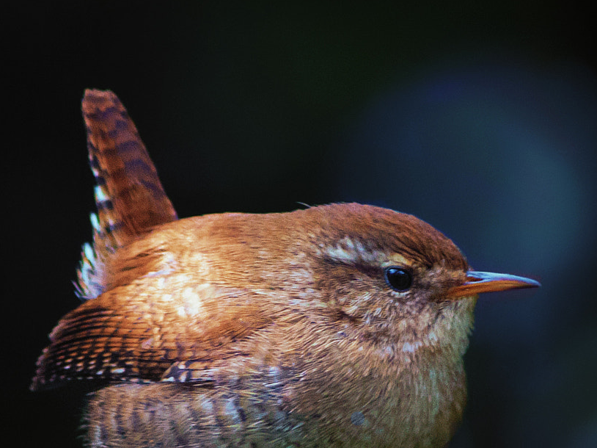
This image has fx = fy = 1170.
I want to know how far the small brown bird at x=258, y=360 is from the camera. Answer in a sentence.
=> In this image, the depth of the small brown bird at x=258, y=360 is roughly 0.179 metres.
